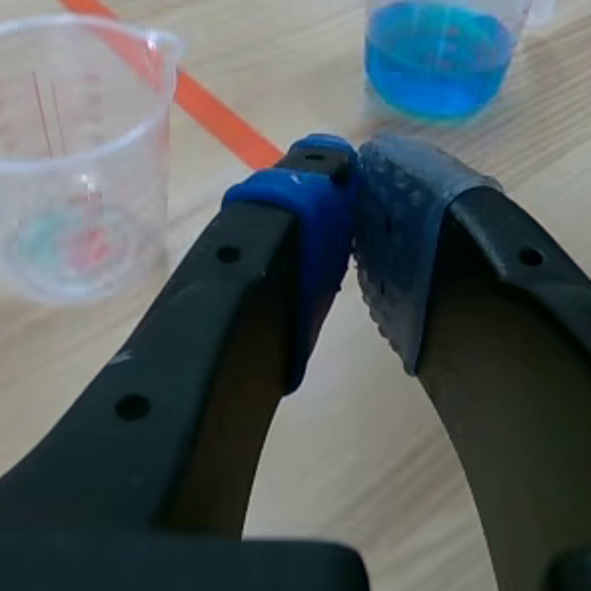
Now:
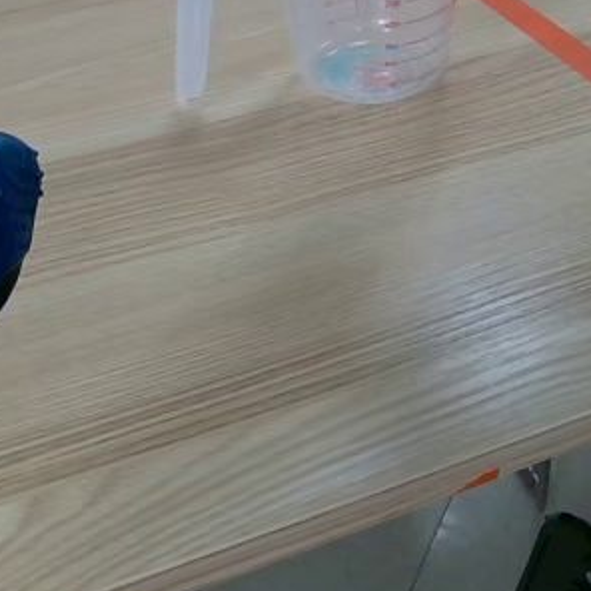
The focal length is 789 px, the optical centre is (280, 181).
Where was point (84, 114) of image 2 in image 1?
out of view
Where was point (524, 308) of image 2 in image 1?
hidden
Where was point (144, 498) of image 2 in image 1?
out of view
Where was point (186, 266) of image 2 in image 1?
out of view
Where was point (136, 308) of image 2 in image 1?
out of view
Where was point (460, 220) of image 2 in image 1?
hidden
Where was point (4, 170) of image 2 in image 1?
on the gripper
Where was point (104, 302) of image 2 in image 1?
out of view
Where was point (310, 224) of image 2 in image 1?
hidden
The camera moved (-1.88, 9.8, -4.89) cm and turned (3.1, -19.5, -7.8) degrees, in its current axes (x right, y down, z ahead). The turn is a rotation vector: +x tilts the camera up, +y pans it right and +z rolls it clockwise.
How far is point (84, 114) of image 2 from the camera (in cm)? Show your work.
Same point in image 1: out of view, so can't triangulate
Estimated depth ≈ 38.9 cm
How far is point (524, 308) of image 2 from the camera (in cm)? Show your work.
Same point in image 1: hidden, so can't triangulate
Estimated depth ≈ 26.7 cm
